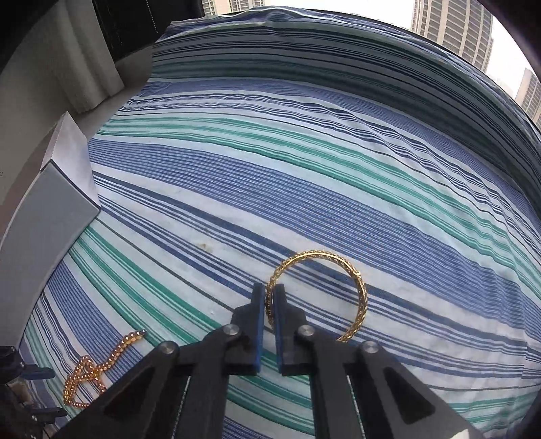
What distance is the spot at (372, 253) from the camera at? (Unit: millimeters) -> 144 mm.
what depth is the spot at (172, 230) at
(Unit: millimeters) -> 169 mm.
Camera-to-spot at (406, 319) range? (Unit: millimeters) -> 119 mm.
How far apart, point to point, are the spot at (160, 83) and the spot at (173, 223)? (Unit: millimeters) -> 437 mm.
